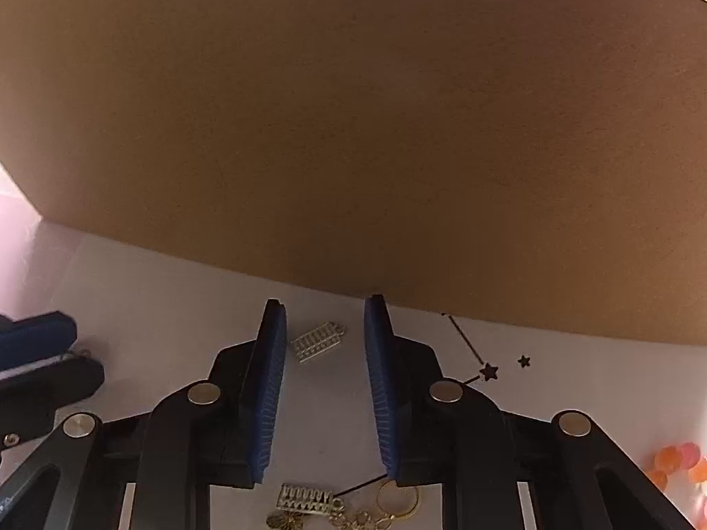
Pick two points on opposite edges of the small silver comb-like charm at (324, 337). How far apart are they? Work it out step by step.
Actual size ≈ 1.7 cm
Edges: (294, 354), (345, 326)
Size in pixels = √((345 − 294)² + (354 − 326)²) = 58 px
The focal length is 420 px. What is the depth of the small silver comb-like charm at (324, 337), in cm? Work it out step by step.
Distance from the camera = focal length × actual size / size in pixels = 420 × 1.7 / 58 = 12.3 cm
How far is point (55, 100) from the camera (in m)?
0.10
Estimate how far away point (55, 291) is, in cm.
13.8
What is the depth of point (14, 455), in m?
0.09
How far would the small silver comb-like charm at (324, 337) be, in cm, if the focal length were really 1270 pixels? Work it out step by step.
Distance from the camera = focal length × actual size / size in pixels = 1270 × 1.7 / 58 = 37.2 cm
